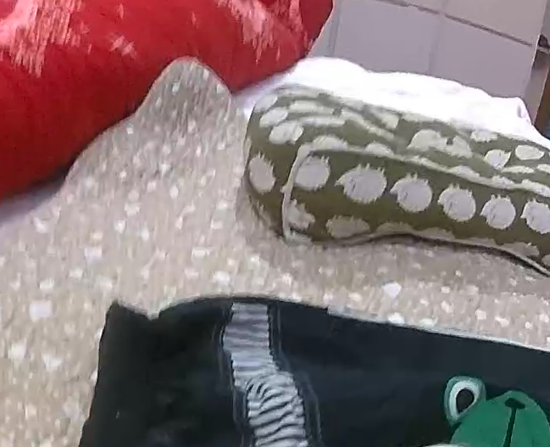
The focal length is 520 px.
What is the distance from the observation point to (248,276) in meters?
0.426

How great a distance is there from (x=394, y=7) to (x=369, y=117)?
168.2 cm

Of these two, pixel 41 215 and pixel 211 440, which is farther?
pixel 41 215

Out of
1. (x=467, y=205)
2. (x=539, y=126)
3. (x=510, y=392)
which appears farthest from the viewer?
(x=539, y=126)

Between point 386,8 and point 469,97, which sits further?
point 386,8

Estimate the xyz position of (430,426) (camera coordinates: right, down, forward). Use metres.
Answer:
(0.091, 0.108, 0.267)

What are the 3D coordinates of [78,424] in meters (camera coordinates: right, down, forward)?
(-0.109, 0.111, 0.260)

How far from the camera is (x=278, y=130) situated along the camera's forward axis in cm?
48.9

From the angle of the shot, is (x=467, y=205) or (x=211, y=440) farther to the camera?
(x=467, y=205)

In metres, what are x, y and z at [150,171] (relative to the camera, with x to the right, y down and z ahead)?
(-0.134, -0.059, 0.561)

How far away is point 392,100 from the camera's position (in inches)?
43.29

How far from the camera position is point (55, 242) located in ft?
1.340

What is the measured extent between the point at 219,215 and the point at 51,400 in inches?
11.18

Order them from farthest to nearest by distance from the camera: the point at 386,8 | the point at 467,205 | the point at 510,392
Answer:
the point at 386,8
the point at 467,205
the point at 510,392

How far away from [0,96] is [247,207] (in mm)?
267

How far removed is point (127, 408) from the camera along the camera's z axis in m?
0.247

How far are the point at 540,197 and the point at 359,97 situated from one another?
2.075 feet

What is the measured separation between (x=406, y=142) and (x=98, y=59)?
0.335 meters

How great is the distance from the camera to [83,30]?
20.42 inches

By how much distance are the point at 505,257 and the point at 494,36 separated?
1.788 metres

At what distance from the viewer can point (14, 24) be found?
48.2 centimetres

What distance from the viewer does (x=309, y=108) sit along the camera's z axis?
528mm

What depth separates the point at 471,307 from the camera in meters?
0.444
